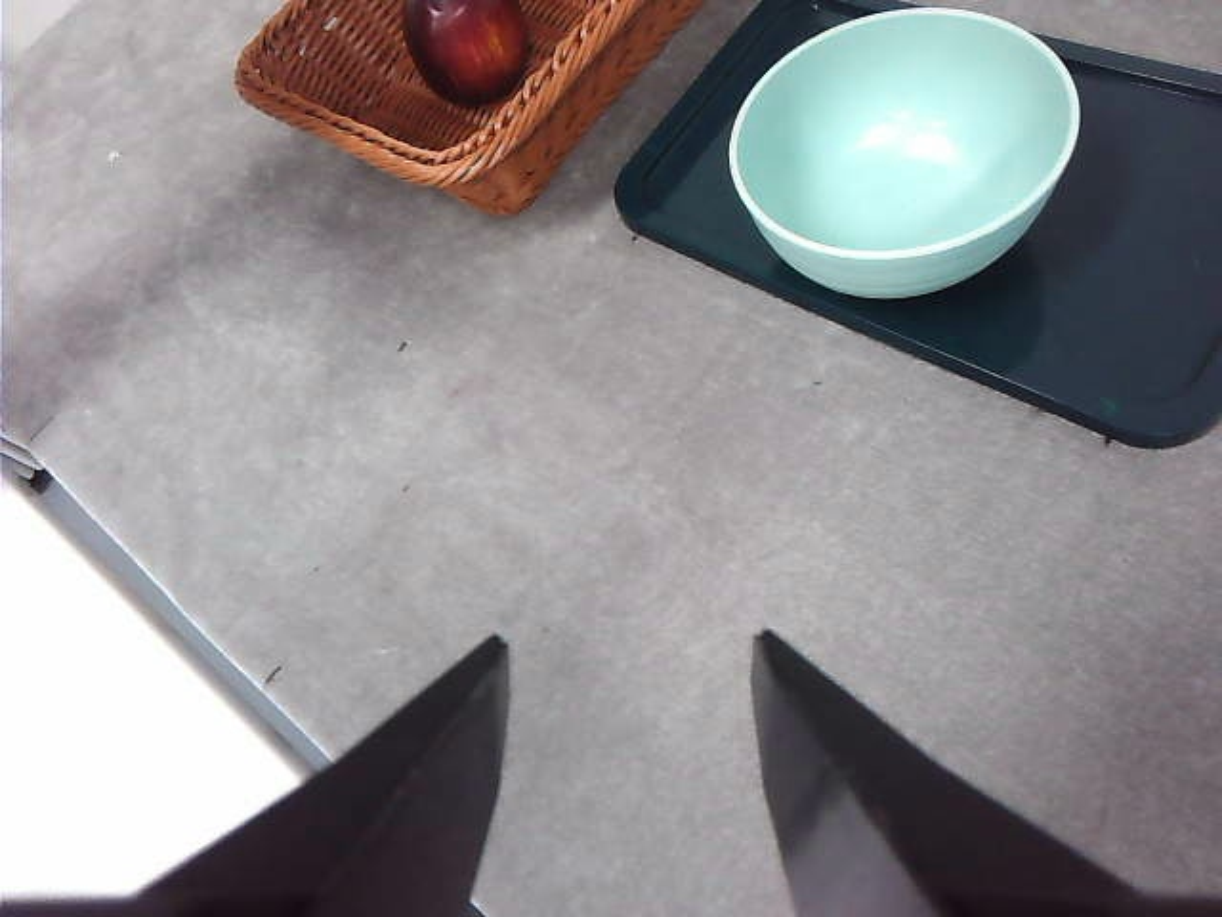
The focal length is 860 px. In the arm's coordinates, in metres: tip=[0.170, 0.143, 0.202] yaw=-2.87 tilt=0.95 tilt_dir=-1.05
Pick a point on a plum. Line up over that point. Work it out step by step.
Plum: pixel (468, 42)
Going straight down, the gripper lands at: (810, 832)
Offset right in the image ≈ -0.120 m
Offset up in the image ≈ 0.351 m
Image right, in the arm's axes = (cos(yaw), sin(yaw)) = (cos(-2.87), sin(-2.87)) = (-0.963, -0.268)
Image up, in the arm's axes = (-sin(yaw), cos(yaw)) = (0.268, -0.963)
Move = offset right · image right + offset up · image up = -0.120 · (-0.963, -0.268) + 0.351 · (0.268, -0.963) = (0.210, -0.306) m
New position = tip + move = (0.170, 0.143) + (0.210, -0.306) = (0.380, -0.163) m
Length of the move = √(0.210² + (-0.306)²) = 0.371 m
Lined up to begin with (within 0.02 m)? 0.371 ≥ 0.02, so no
